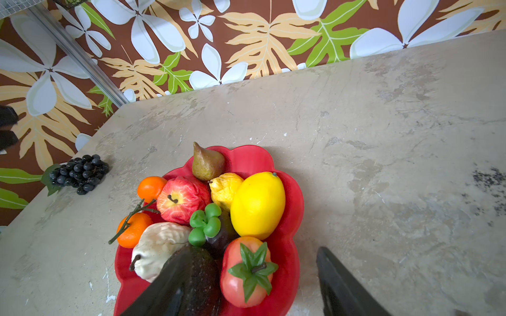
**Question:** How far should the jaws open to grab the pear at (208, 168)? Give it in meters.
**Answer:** around 0.048 meters

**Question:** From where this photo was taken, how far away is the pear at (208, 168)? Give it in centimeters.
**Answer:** around 26.5 centimeters

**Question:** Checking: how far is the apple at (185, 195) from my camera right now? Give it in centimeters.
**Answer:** around 24.1 centimeters

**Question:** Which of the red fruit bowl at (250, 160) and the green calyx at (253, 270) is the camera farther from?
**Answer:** the red fruit bowl

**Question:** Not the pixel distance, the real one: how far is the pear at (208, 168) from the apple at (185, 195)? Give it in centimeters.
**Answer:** around 4.8 centimeters

